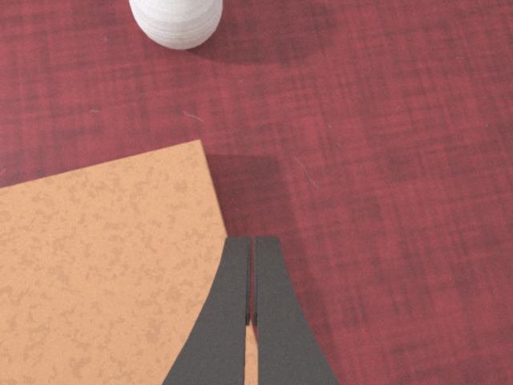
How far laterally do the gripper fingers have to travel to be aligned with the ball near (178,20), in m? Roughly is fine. Left 0.04 m.
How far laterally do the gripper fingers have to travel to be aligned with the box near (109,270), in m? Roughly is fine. Left 0.08 m.
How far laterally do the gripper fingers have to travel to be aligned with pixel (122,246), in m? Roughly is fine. Left 0.07 m.
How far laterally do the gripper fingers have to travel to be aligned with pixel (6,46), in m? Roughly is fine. Left 0.17 m.
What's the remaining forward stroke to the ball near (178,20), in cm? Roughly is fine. 13 cm.
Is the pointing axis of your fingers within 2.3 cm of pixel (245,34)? No.
